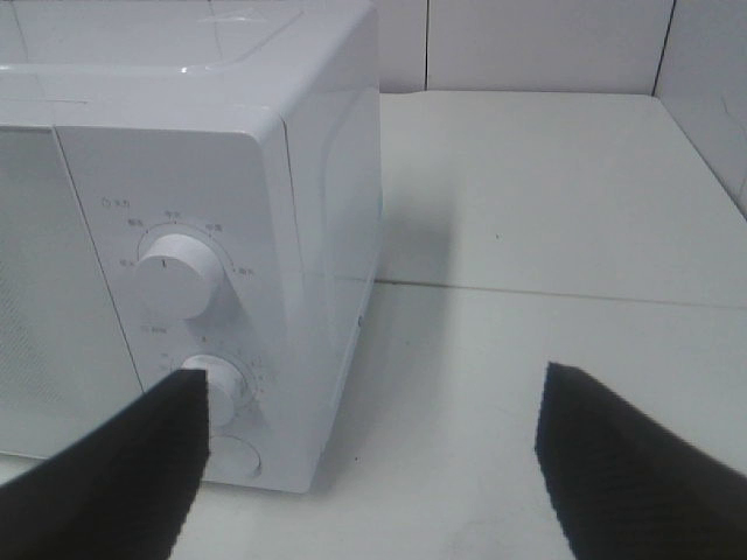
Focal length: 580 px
What would you say the width of the round button near 180,274 is?
A: 0.017 metres
B: 0.036 metres
Answer: B
Work out how far the white microwave near 190,174 is from the round button near 180,274.
A: 0.022 metres
B: 0.095 metres
C: 0.046 metres
D: 0.194 metres
Answer: C
Find the distance between the white microwave and the camera.
A: 0.082 metres
B: 0.257 metres
C: 0.145 metres
D: 0.046 metres
Answer: B
